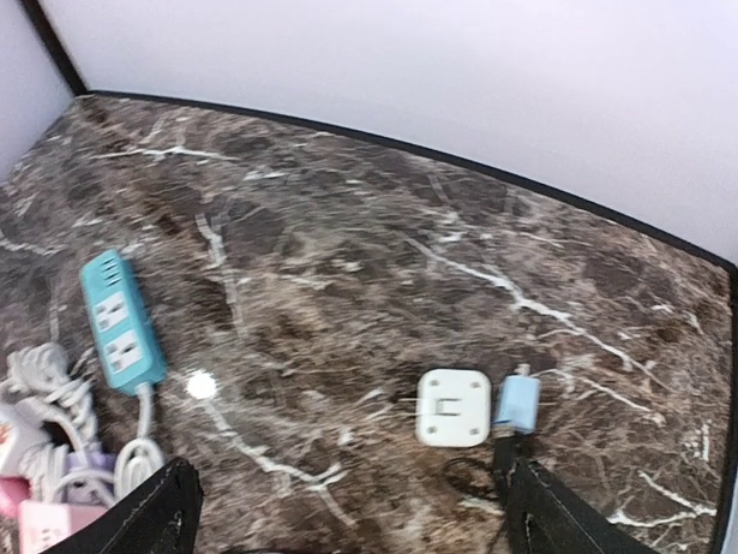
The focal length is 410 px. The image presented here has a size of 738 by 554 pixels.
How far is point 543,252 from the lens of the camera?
408 mm

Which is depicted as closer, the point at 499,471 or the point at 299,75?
the point at 499,471

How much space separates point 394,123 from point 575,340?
32.8cm

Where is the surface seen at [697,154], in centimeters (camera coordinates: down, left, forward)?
(-13.0, -35.2, 32.9)

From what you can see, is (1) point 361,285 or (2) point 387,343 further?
(1) point 361,285

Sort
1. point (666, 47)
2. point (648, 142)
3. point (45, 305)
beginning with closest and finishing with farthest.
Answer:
point (666, 47), point (648, 142), point (45, 305)

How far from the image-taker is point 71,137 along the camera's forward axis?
542 millimetres

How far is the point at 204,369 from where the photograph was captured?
0.36m

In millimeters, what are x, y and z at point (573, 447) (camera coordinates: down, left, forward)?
(151, -183, 315)

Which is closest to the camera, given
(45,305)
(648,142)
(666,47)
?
(666,47)

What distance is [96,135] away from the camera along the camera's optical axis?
0.54m

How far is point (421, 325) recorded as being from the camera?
375 mm

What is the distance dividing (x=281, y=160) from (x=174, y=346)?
25.2cm

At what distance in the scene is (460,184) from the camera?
0.45 metres

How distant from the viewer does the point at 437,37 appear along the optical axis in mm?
361

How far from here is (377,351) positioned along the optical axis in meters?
0.36

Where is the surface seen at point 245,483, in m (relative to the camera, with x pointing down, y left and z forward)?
(0.176, 0.104, 0.309)

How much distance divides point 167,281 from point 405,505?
32.2 cm

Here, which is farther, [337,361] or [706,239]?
[706,239]

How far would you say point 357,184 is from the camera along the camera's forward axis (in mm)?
456

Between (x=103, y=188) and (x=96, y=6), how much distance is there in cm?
30.2

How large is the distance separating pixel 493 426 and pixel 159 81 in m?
0.67

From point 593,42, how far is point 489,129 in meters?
0.16
